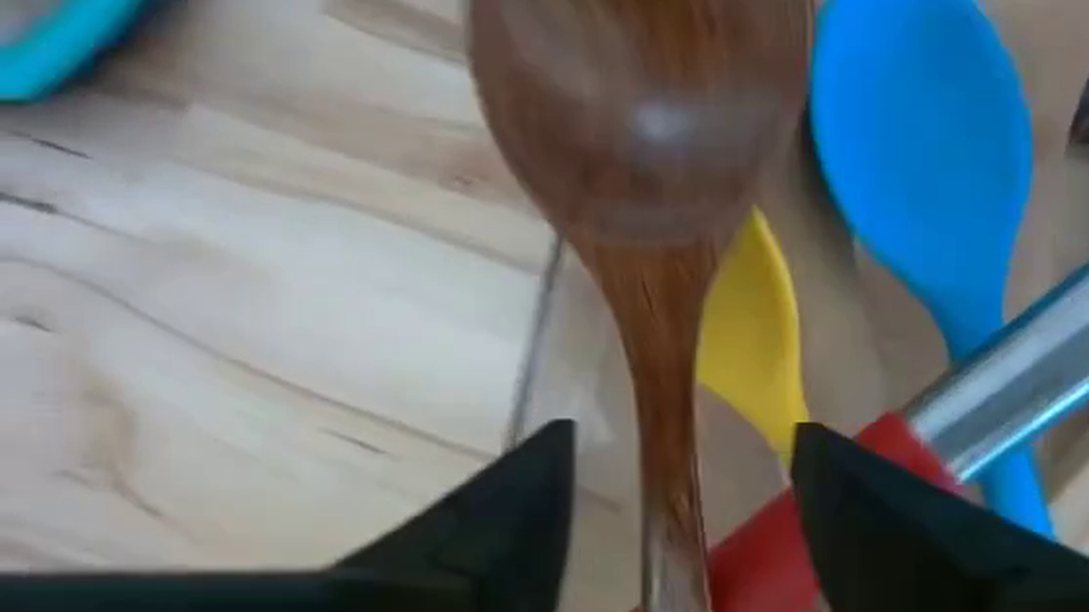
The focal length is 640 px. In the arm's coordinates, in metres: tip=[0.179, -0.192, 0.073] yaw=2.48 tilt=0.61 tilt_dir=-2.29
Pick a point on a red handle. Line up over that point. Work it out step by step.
Red handle: at (753, 552)
Going straight down, the gripper lands at: (683, 450)
Error right in the picture: about 0.015 m
Error up in the picture: about -0.020 m
Picture right, in the arm's axes = (cos(yaw), sin(yaw)) = (cos(2.48), sin(2.48)) = (-0.789, 0.614)
Picture up, in the arm's axes = (-sin(yaw), cos(yaw)) = (-0.614, -0.789)
Move = error right * picture right + error up * picture up = 0.015 * (-0.789, 0.614) + (-0.020) * (-0.614, -0.789) = (0.000, 0.025) m
Goal = tip + move = (0.179, -0.192) + (0.000, 0.025) = (0.179, -0.167) m
Distance to move = sqrt(0.000^2 + 0.025^2) = 0.025 m
Lined up already (within 0.02 m)? 0.025 >= 0.02, so no
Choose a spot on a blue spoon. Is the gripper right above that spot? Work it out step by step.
Blue spoon: at (919, 143)
Going straight down, the gripper lands at: (683, 450)
Error right in the picture: about 0.046 m
Error up in the picture: about 0.057 m
Picture right, in the arm's axes = (cos(yaw), sin(yaw)) = (cos(2.48), sin(2.48)) = (-0.789, 0.614)
Picture up, in the arm's axes = (-sin(yaw), cos(yaw)) = (-0.614, -0.789)
Move = error right * picture right + error up * picture up = 0.046 * (-0.789, 0.614) + 0.057 * (-0.614, -0.789) = (-0.071, -0.017) m
Goal = tip + move = (0.179, -0.192) + (-0.071, -0.017) = (0.108, -0.209) m
Distance to move = sqrt((-0.071)^2 + (-0.017)^2) = 0.073 m
Lined up (within 0.02 m)? 0.073 >= 0.02, so no
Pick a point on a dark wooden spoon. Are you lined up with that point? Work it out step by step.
Dark wooden spoon: at (655, 200)
Going straight down, the gripper lands at: (683, 450)
Error right in the picture: about -0.006 m
Error up in the picture: about 0.042 m
Picture right, in the arm's axes = (cos(yaw), sin(yaw)) = (cos(2.48), sin(2.48)) = (-0.789, 0.614)
Picture up, in the arm's axes = (-sin(yaw), cos(yaw)) = (-0.614, -0.789)
Move = error right * picture right + error up * picture up = -0.006 * (-0.789, 0.614) + 0.042 * (-0.614, -0.789) = (-0.021, -0.037) m
Goal = tip + move = (0.179, -0.192) + (-0.021, -0.037) = (0.158, -0.229) m
Distance to move = sqrt((-0.021)^2 + (-0.037)^2) = 0.043 m
Lined up (within 0.02 m)? 0.043 >= 0.02, so no
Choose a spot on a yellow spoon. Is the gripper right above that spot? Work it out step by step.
Yellow spoon: at (753, 347)
Going straight down, the gripper lands at: (683, 450)
Error right in the picture: about 0.015 m
Error up in the picture: about 0.021 m
Picture right, in the arm's axes = (cos(yaw), sin(yaw)) = (cos(2.48), sin(2.48)) = (-0.789, 0.614)
Picture up, in the arm's axes = (-sin(yaw), cos(yaw)) = (-0.614, -0.789)
Move = error right * picture right + error up * picture up = 0.015 * (-0.789, 0.614) + 0.021 * (-0.614, -0.789) = (-0.025, -0.007) m
Goal = tip + move = (0.179, -0.192) + (-0.025, -0.007) = (0.154, -0.199) m
Distance to move = sqrt((-0.025)^2 + (-0.007)^2) = 0.026 m
Lined up (within 0.02 m)? 0.026 >= 0.02, so no
